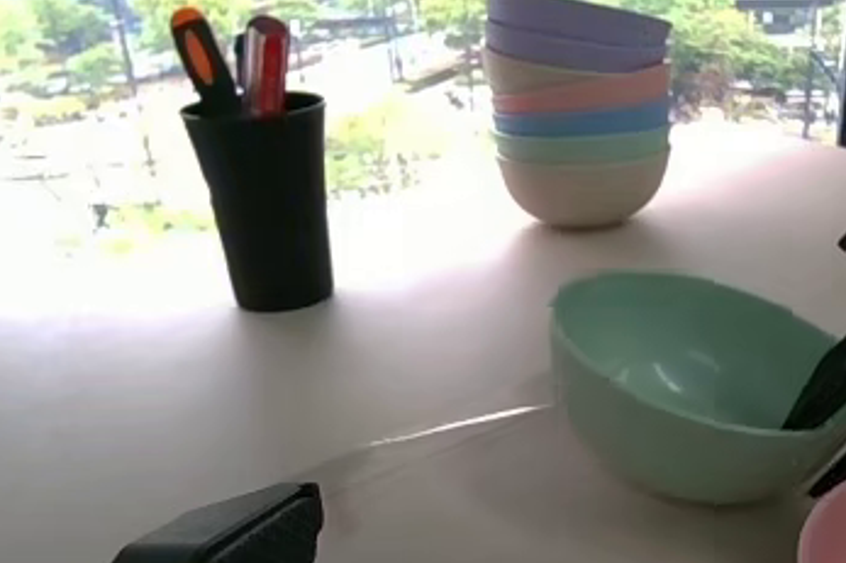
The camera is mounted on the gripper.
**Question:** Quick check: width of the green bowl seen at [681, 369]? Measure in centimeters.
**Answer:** About 11.2 cm.

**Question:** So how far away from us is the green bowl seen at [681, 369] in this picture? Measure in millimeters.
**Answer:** About 428 mm.

